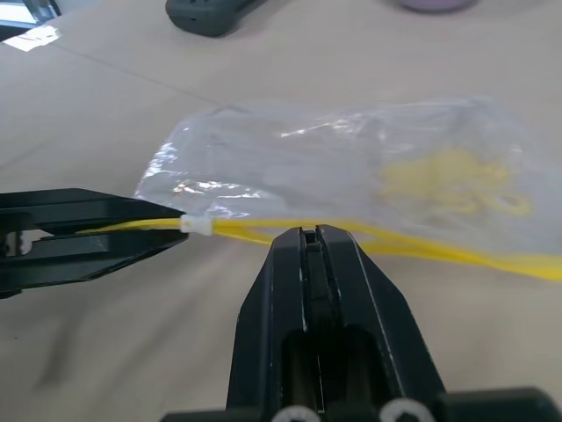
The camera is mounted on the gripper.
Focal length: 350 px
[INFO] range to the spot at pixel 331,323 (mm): 63
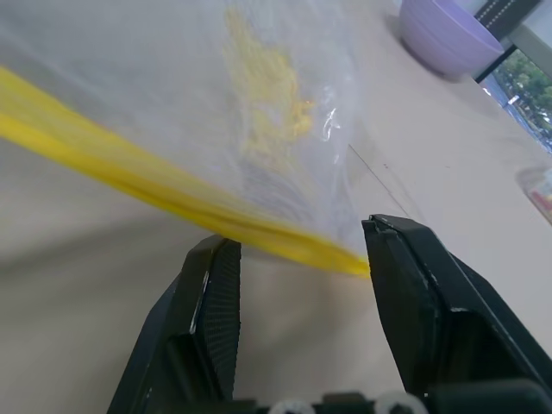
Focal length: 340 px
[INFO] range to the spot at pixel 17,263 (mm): 91
